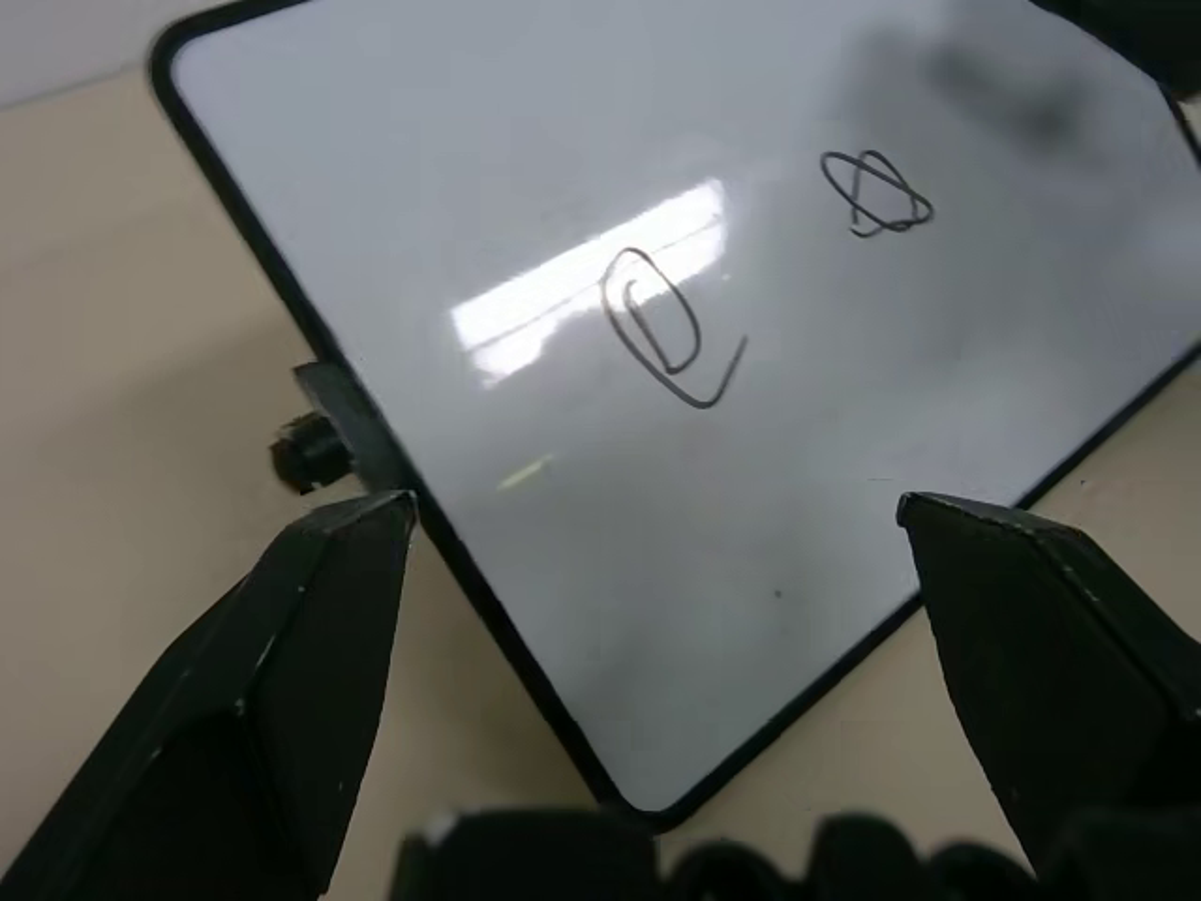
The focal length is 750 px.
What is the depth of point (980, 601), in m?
0.086
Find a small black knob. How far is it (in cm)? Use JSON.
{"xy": [304, 455], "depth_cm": 13.3}
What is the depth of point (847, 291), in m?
0.184
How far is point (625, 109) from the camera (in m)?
0.169
